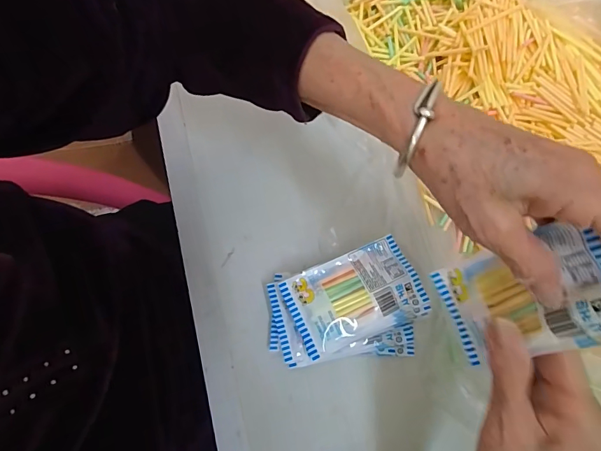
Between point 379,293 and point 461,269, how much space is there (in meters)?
0.08

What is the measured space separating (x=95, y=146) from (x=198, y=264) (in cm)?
45.7

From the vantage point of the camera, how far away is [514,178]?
173 millimetres

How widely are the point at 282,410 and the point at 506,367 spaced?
194mm

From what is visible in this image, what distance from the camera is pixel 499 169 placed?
173 millimetres

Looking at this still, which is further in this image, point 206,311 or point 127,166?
point 127,166

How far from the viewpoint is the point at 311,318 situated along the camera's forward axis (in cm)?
31.4

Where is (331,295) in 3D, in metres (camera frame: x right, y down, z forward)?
(0.025, 0.055, 0.321)

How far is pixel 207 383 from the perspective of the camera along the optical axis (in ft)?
1.10

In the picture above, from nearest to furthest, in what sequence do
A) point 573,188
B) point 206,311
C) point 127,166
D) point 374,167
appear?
point 573,188 → point 206,311 → point 374,167 → point 127,166

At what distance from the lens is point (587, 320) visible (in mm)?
189

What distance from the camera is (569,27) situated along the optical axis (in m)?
0.38

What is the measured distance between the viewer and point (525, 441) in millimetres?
191

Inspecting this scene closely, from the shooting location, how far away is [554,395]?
0.660 feet

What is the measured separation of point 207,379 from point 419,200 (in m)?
0.24

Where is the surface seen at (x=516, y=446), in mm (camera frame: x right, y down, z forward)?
(104, 107, 190)

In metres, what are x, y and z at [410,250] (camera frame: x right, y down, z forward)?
(0.097, 0.022, 0.353)

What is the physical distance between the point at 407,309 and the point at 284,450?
0.486 feet

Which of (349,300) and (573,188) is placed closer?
(573,188)

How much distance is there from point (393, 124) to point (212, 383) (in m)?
0.26

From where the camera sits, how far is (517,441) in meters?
0.19

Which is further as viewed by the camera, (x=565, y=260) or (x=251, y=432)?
(x=251, y=432)

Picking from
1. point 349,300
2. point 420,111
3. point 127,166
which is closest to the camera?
point 420,111
